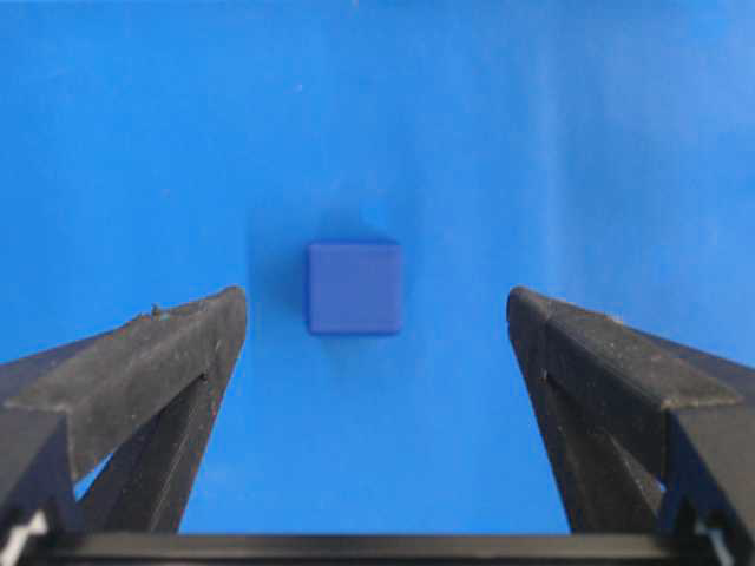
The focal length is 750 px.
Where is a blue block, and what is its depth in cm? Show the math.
Position in the image: (354, 287)
Edges: (304, 285), (402, 285)
Size in the image = 402 - 304 = 98 px
Physical size ≈ 4.0 cm
Distance = focal length × physical size / size in the image = 750 × 4.0 / 98 = 30.6 cm
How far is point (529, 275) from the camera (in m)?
0.354
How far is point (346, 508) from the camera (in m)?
0.359
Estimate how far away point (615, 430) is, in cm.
10.6
